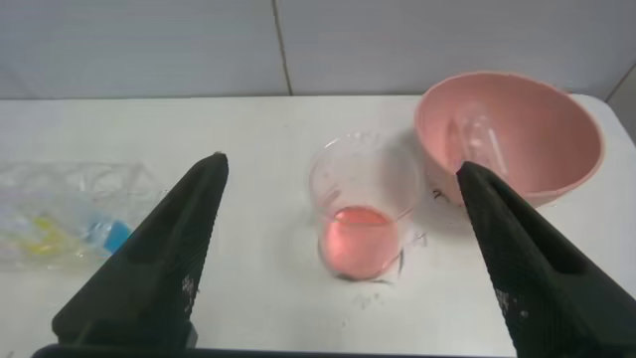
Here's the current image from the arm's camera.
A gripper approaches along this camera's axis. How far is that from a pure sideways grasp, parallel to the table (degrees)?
approx. 53°
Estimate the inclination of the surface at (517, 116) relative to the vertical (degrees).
approx. 29°
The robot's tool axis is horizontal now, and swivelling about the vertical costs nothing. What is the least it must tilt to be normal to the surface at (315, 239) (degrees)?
approx. 90°
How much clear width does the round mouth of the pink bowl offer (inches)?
approx. 5.5 in
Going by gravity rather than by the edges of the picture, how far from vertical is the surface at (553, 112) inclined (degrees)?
approx. 19°
